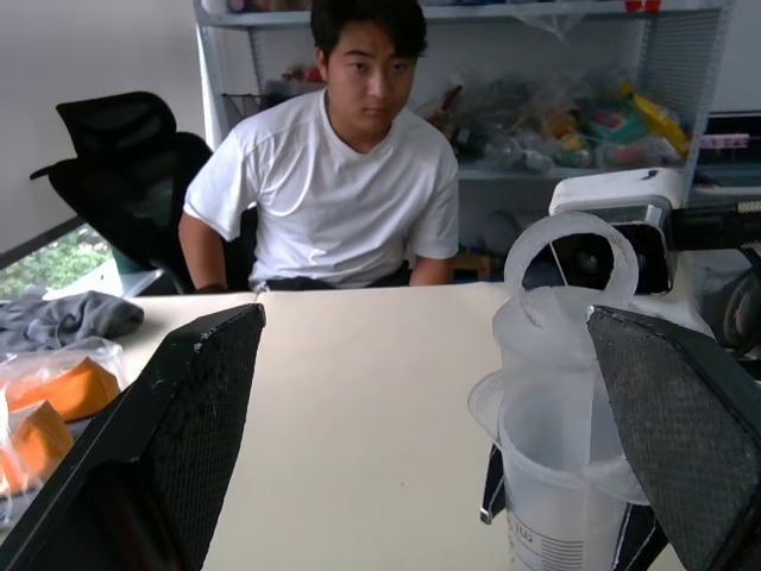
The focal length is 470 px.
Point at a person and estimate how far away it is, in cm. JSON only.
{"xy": [346, 180], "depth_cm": 93.6}
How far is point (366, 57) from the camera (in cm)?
76.1
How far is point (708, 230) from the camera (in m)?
0.174
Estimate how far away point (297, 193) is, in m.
0.940
